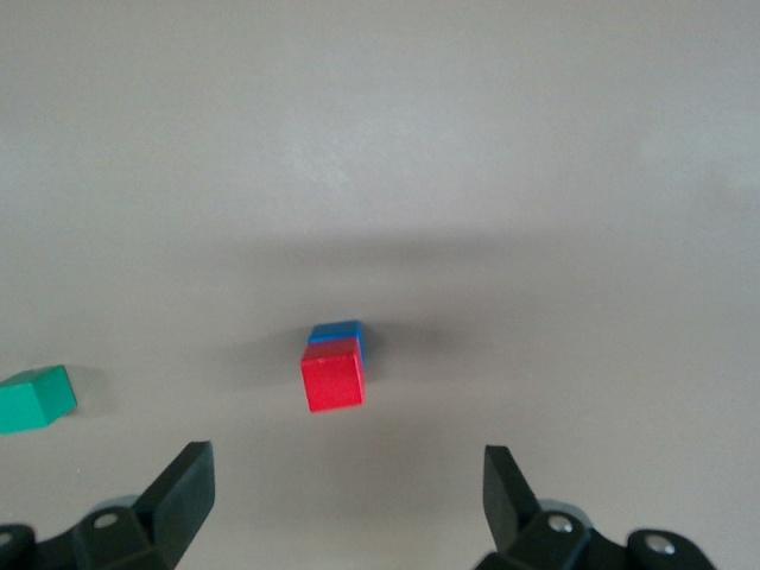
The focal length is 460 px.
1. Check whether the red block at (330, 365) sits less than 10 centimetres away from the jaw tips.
no
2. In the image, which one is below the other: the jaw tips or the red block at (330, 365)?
the jaw tips
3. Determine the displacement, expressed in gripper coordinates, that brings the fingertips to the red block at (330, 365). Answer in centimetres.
3.2 centimetres to the left, 3.4 centimetres down, 22.7 centimetres forward
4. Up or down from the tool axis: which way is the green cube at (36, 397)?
down
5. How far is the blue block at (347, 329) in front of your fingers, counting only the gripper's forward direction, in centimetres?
approx. 29.9 centimetres
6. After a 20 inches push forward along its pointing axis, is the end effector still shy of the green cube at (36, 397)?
no
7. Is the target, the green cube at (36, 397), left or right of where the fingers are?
left
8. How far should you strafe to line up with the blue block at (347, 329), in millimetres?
22 millimetres to the left
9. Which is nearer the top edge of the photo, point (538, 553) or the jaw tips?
the jaw tips
